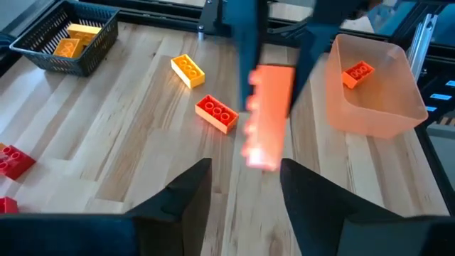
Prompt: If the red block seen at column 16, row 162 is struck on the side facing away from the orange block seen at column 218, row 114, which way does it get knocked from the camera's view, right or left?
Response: Right.

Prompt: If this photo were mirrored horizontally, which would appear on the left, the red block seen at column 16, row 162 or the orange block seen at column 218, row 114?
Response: The orange block.

